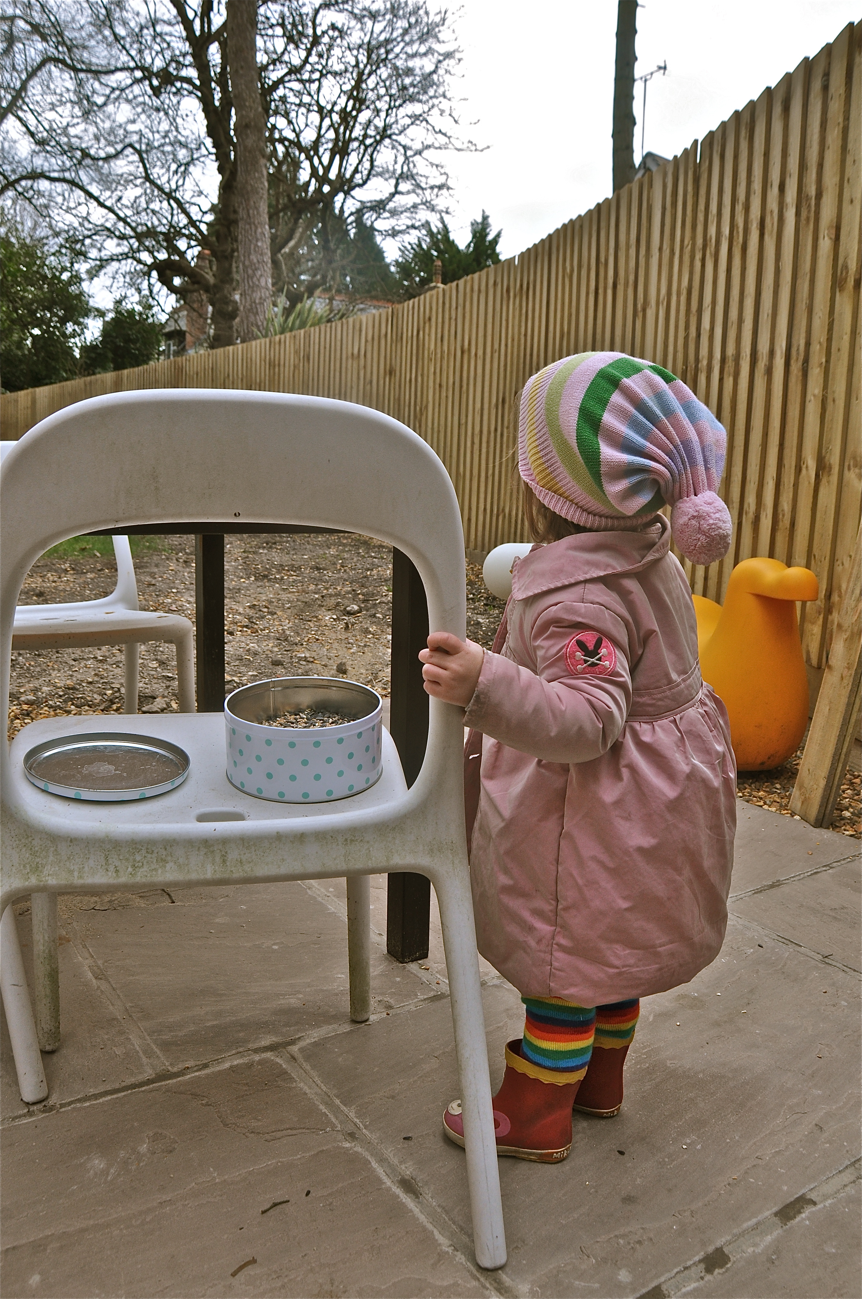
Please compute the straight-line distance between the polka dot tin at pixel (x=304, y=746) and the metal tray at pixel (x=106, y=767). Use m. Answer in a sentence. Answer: Taking depth into account, the polka dot tin at pixel (x=304, y=746) and the metal tray at pixel (x=106, y=767) are 0.263 m apart.
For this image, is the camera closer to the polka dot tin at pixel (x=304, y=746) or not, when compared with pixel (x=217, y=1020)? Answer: yes
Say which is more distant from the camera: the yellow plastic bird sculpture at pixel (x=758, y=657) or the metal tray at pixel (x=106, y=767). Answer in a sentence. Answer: Of the yellow plastic bird sculpture at pixel (x=758, y=657) and the metal tray at pixel (x=106, y=767), the one with the larger depth is the yellow plastic bird sculpture.
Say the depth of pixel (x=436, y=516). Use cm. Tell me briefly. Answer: Pixel (x=436, y=516) lies at roughly 139.0 cm from the camera.
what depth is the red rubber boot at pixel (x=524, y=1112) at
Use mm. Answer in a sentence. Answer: In camera coordinates, the red rubber boot at pixel (x=524, y=1112) has a depth of 1648 mm.
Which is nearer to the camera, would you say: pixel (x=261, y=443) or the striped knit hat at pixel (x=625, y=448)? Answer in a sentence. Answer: Checking pixel (x=261, y=443) against the striped knit hat at pixel (x=625, y=448), the one with less depth is pixel (x=261, y=443).
